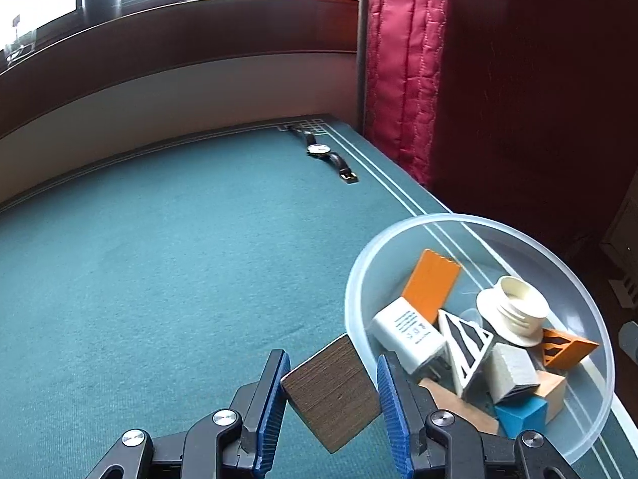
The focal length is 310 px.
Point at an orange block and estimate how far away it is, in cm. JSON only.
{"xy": [432, 279], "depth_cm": 21.1}
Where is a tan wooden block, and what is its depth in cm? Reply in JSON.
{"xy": [553, 385], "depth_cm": 16.7}
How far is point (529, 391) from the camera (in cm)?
17.4
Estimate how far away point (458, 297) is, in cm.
24.4
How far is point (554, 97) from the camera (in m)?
0.330
